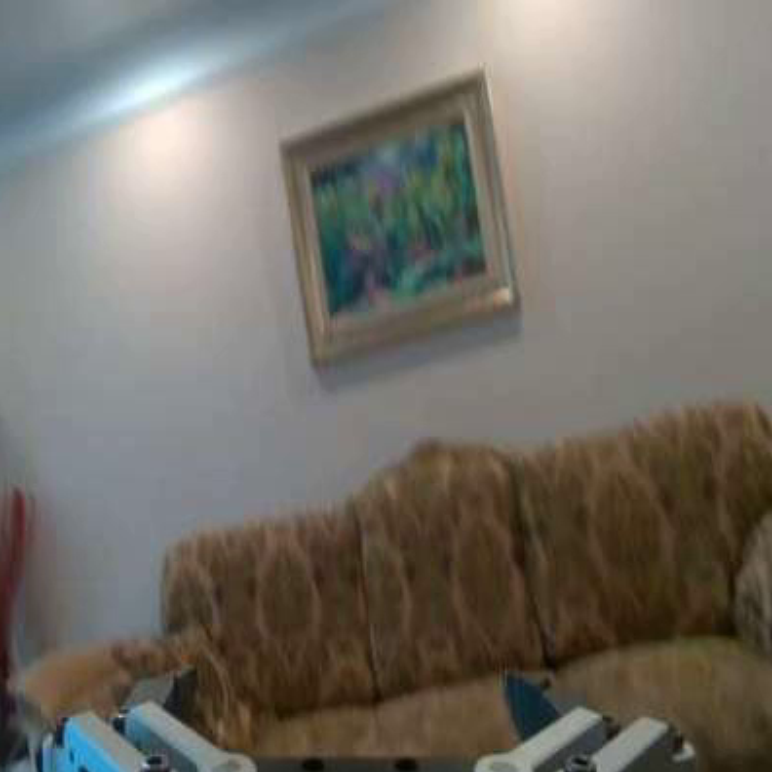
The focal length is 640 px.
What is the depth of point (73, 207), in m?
2.685
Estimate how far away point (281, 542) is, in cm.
221.6
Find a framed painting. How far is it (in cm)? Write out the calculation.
Pixel: (394, 186)
Edges: (294, 235), (502, 202)
Size in pixels = sqrt((502 - 294)**2 + (235 - 202)**2) = 211 px
Physical size ~ 77.4 cm
Distance = focal length * physical size / size in pixels = 640 * 77.4 / 211 = 234.8 cm
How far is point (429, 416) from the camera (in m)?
2.365
